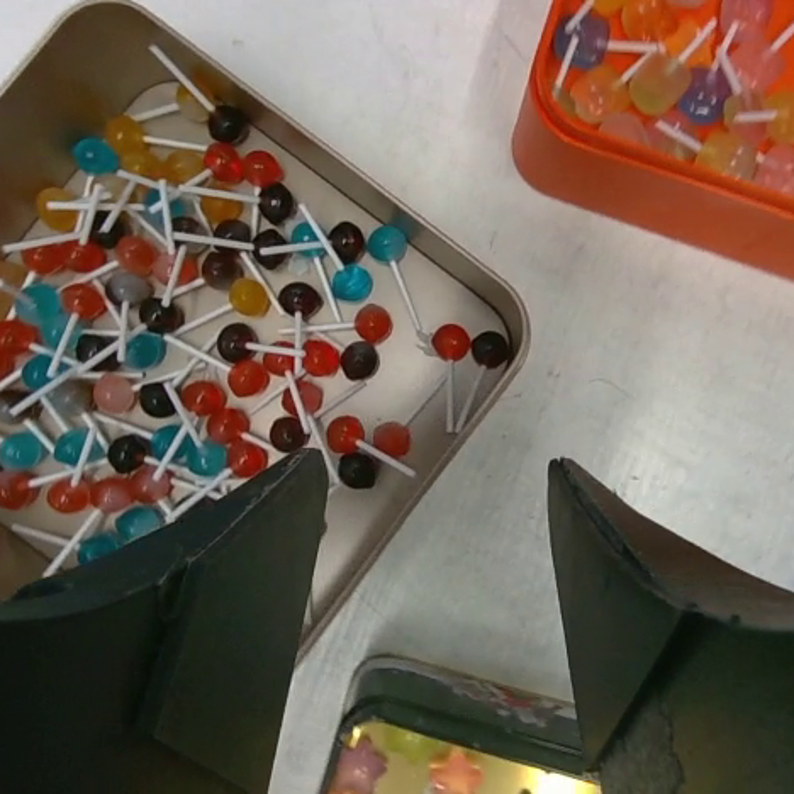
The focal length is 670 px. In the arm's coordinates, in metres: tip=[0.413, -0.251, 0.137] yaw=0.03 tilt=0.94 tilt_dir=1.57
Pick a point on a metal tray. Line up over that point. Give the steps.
Metal tray: pixel (92, 72)
Going straight down, the gripper lands at: (436, 457)
Error right in the picture ≈ -0.121 m
Error up in the picture ≈ 0.133 m
Picture right, in the arm's axes = (cos(yaw), sin(yaw)) = (cos(0.03), sin(0.03)) = (1.000, 0.030)
Picture up, in the arm's axes = (-sin(yaw), cos(yaw)) = (-0.030, 1.000)
Move = error right * picture right + error up * picture up = -0.121 * (1.000, 0.030) + 0.133 * (-0.030, 1.000) = (-0.125, 0.129) m
New position = tip + move = (0.413, -0.251) + (-0.125, 0.129) = (0.288, -0.122) m
Distance to move = sqrt((-0.125)^2 + 0.129^2) = 0.180 m
Lined up to begin with (within 0.02 m)? 0.180 >= 0.02, so no
